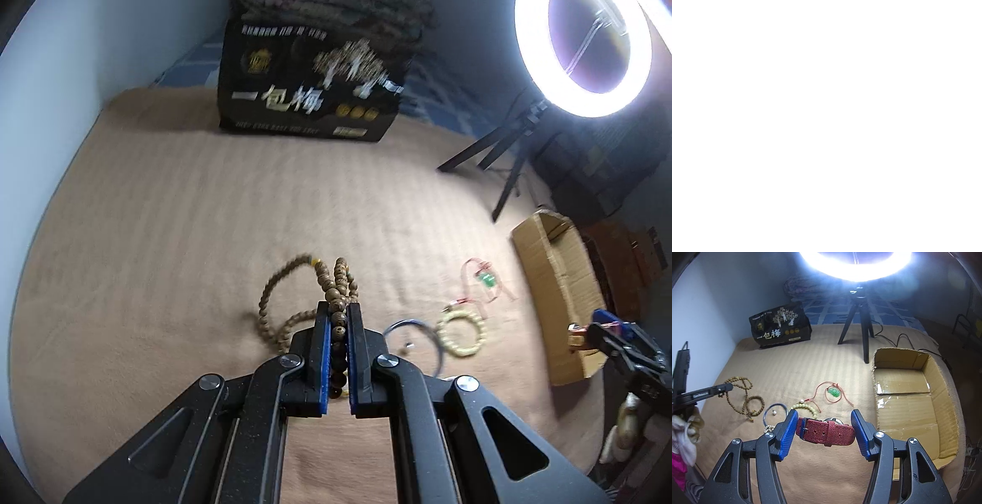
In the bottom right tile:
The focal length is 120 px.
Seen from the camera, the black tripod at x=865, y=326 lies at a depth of 272 mm.
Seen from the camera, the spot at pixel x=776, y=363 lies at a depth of 379 mm.
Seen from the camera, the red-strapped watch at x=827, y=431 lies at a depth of 94 mm.
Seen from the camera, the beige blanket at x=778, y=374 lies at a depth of 344 mm.
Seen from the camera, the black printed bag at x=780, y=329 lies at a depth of 393 mm.
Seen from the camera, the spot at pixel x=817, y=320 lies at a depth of 547 mm.
